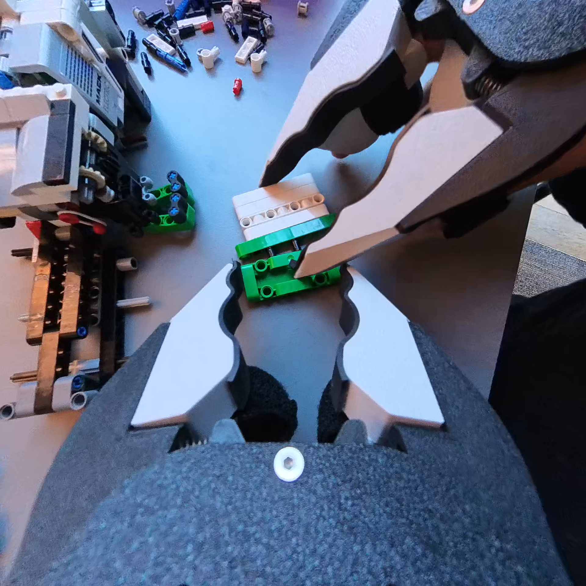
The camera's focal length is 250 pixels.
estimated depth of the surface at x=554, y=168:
9.4 centimeters.
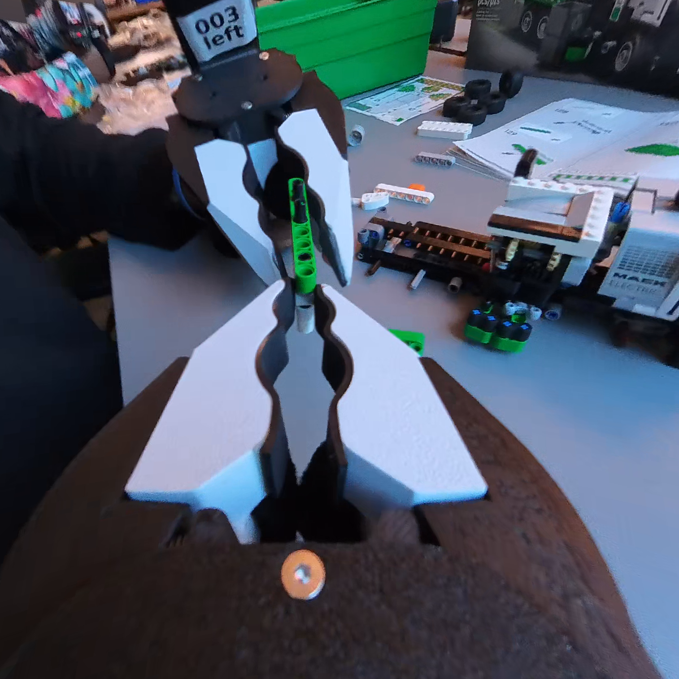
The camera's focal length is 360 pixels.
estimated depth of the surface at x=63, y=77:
73.7 centimeters.
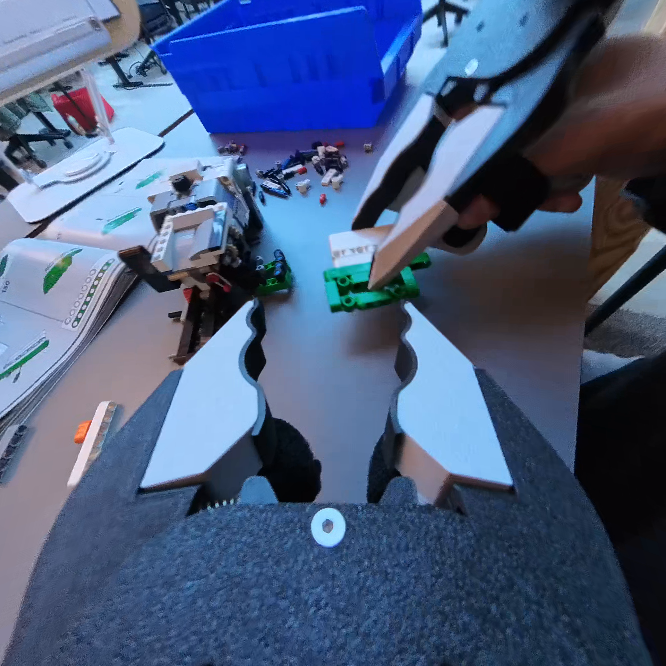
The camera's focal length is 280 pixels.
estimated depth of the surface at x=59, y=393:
21.8 centimeters.
